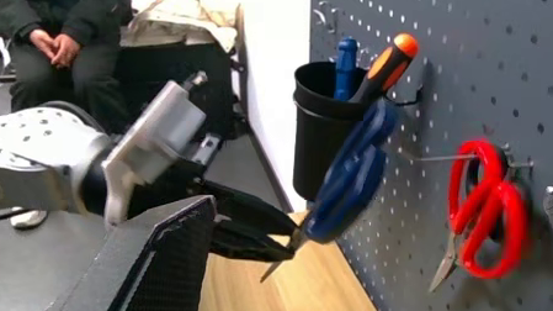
the orange-black screwdriver at [388, 68] size along longest axis (cm) ... 6.7
the orange-black screwdriver at [388, 68] grip opening (cm) ... 2.6
